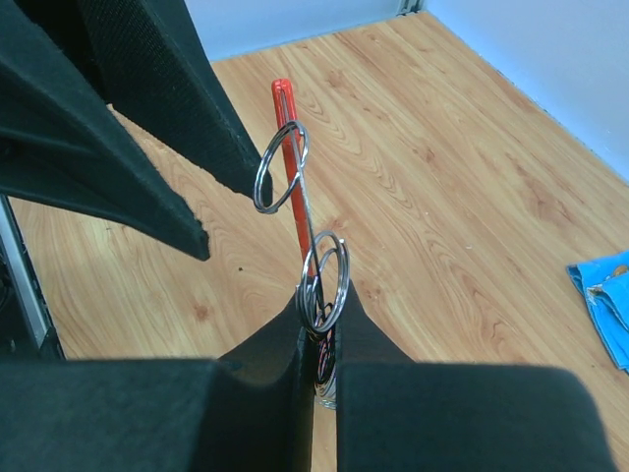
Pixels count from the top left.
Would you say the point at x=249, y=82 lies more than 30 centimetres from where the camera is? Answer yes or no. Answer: Yes.
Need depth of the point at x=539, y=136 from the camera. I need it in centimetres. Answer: 61 centimetres.
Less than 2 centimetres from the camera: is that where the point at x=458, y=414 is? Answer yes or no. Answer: No.
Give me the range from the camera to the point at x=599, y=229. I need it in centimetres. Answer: 52 centimetres.
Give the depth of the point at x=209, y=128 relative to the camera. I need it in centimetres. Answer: 13 centimetres.
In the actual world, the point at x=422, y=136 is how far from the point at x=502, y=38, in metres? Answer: 0.27 metres.
